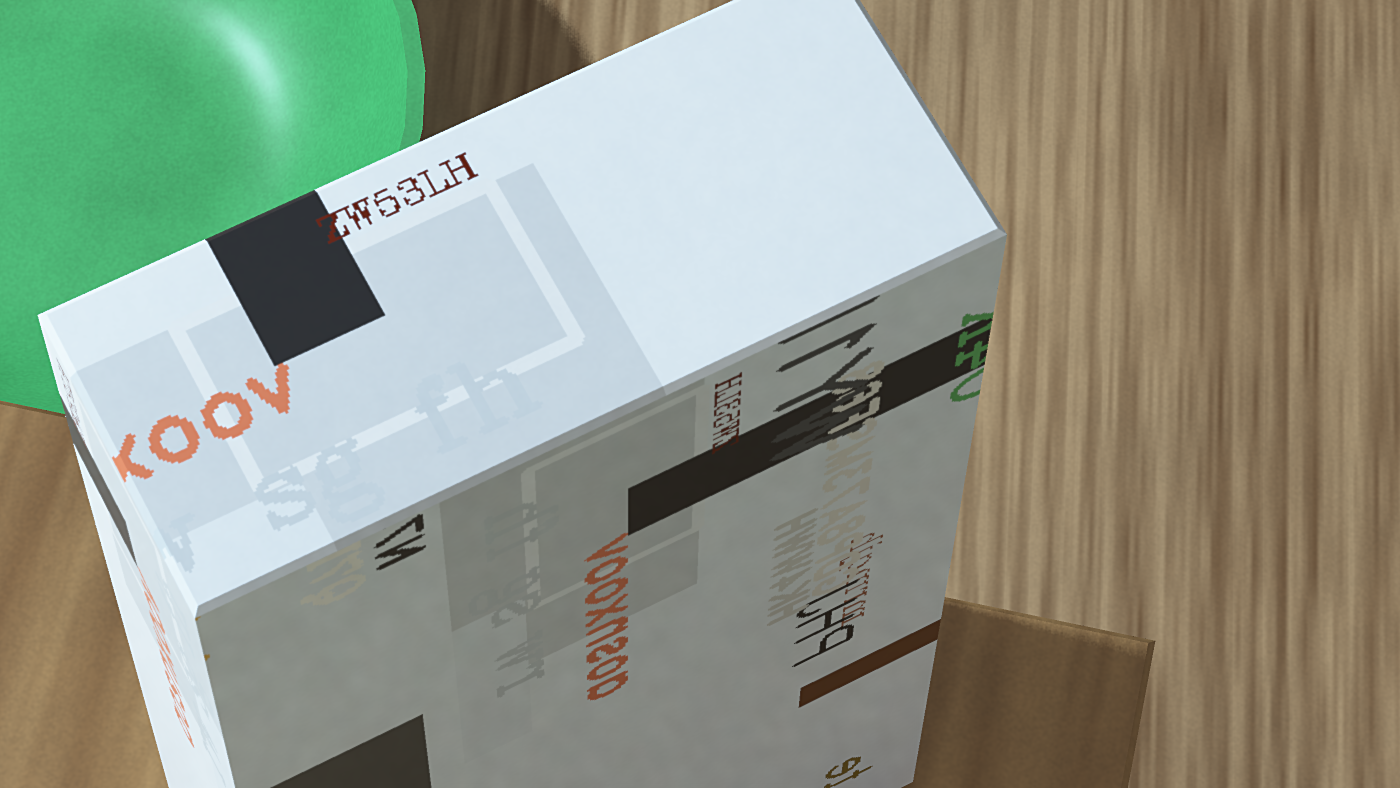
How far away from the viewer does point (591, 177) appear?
468 millimetres

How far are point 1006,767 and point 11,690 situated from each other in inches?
5.66

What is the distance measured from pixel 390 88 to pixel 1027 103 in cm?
11.4

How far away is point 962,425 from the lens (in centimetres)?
50.9

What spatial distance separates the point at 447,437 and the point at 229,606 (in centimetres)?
2.9

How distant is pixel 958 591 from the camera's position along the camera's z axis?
2.383 ft

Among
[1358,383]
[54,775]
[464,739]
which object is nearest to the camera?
[464,739]

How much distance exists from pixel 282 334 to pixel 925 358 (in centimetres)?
7.4

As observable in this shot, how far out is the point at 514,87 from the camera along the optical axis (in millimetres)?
766

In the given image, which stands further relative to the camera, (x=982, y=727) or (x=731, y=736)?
(x=982, y=727)

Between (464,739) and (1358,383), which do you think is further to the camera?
(1358,383)

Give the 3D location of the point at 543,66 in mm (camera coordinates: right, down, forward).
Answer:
(-28, -58, 768)

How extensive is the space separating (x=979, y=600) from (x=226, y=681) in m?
0.28

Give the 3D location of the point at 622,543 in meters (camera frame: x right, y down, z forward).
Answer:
(-0.009, 0.017, 0.487)

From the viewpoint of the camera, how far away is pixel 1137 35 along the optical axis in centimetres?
77.3

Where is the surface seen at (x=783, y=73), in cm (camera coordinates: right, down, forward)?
(0.9, -3.5, 47.3)

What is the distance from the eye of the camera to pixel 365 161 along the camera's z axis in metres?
0.74

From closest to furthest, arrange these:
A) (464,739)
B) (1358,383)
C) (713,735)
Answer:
(464,739) < (713,735) < (1358,383)

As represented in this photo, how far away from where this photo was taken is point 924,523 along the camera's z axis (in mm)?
531

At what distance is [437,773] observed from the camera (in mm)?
520

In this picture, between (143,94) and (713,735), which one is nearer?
(713,735)

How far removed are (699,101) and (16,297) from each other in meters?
0.30

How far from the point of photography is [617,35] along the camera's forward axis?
77.1cm
